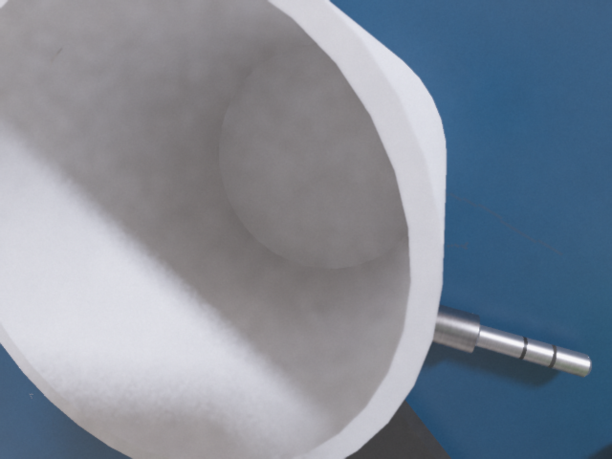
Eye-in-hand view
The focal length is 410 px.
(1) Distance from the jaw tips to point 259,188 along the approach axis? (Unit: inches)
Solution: 0.4 in
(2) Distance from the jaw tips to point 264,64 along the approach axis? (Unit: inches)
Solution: 0.4 in
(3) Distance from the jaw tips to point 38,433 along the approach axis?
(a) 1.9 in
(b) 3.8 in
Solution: (a) 1.9 in
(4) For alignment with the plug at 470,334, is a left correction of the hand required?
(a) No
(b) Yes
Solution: (a) No
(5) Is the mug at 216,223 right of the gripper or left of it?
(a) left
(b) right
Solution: (a) left
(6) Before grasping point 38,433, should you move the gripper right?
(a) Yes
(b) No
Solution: (b) No
